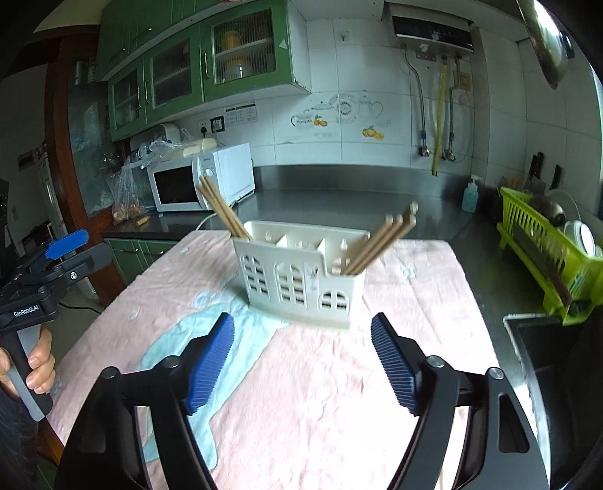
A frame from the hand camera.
| Euclidean point (313,106)–point (236,368) (millimeters) | 1060 |
| Euclidean point (410,363)–point (238,249) (millimeters) | 299 |
| Euclidean point (259,251)–point (361,115) (millimeters) | 909 |
